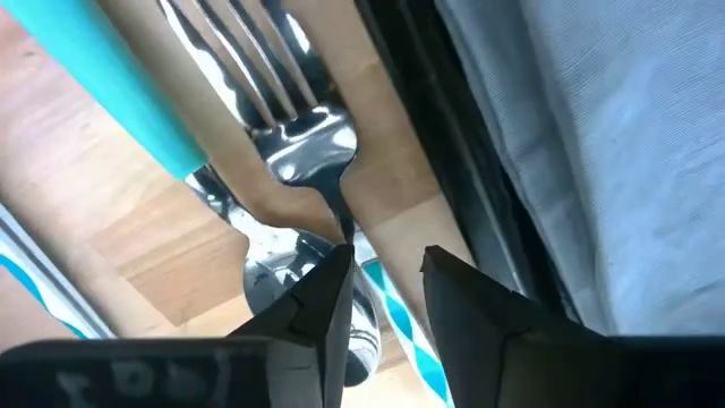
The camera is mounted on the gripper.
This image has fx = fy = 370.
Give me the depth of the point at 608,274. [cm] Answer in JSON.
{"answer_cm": 11.9}
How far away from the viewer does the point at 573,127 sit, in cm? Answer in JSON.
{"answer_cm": 10.0}
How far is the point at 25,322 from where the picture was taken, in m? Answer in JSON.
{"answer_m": 0.140}
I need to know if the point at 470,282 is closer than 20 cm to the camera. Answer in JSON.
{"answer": true}
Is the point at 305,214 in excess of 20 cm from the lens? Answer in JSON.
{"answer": false}
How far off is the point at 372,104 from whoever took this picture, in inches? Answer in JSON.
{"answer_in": 4.0}
